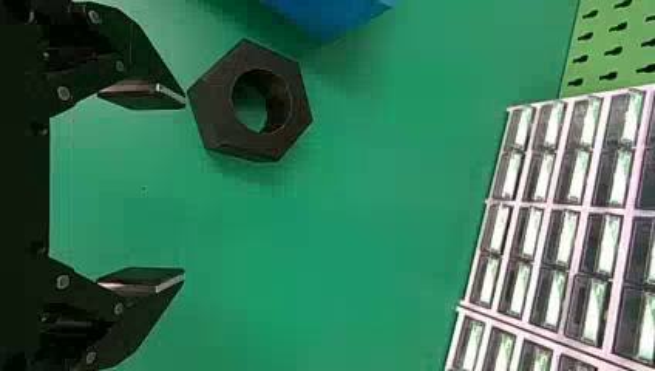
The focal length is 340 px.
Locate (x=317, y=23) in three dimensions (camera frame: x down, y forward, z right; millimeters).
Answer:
(-151, 305, -11)

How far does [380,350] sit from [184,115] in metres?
0.349

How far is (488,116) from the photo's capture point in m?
0.519

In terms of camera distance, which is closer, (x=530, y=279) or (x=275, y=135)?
(x=275, y=135)

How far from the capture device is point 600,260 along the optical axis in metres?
0.378

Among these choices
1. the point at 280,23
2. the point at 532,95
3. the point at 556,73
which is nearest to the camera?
the point at 280,23

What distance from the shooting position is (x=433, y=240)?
0.459m

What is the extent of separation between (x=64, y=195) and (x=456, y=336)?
1.621ft

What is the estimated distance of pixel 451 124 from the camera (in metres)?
0.469

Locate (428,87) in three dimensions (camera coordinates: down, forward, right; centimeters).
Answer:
(-13.4, 44.0, 13.2)

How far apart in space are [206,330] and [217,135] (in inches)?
6.80

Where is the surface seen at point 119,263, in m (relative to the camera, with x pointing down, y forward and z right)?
(0.058, 0.255, -0.162)

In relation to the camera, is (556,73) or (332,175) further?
(556,73)

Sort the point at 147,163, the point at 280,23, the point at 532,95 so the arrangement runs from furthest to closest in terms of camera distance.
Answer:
the point at 532,95 > the point at 280,23 > the point at 147,163

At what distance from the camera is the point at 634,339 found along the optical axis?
1.117 feet

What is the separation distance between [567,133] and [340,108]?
0.330 meters

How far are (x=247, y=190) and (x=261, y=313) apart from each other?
12.0 centimetres

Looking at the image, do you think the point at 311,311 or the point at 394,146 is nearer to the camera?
the point at 311,311

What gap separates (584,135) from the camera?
43.3 centimetres

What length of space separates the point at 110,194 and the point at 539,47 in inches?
27.42

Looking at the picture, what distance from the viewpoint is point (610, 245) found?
0.377m

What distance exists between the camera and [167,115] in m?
0.270

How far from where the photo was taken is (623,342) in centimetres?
34.5
